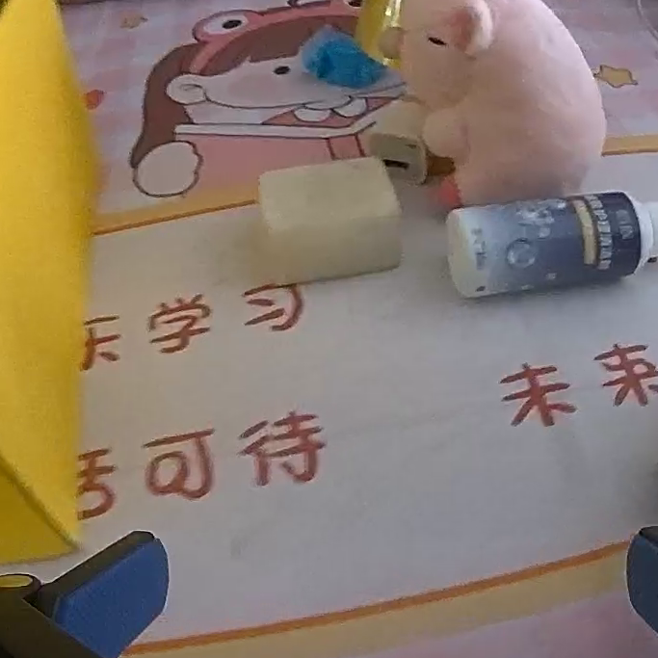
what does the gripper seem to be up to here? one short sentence it looks like it's getting ready to pick up or move things on a printed mat.
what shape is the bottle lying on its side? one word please cylindrical
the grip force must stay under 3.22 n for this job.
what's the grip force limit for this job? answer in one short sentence the grip force has to stay under 3.22 n.
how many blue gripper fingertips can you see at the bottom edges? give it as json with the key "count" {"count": 2}
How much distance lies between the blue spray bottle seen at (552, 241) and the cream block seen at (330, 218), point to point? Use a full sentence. From the blue spray bottle seen at (552, 241) to the cream block seen at (330, 218) it is 82 millimetres.
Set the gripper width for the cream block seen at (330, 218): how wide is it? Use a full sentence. The estimated width of the cream block seen at (330, 218) is 53 millimetres.
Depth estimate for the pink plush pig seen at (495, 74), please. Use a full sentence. In camera coordinates, the pink plush pig seen at (495, 74) has a depth of 248 millimetres.
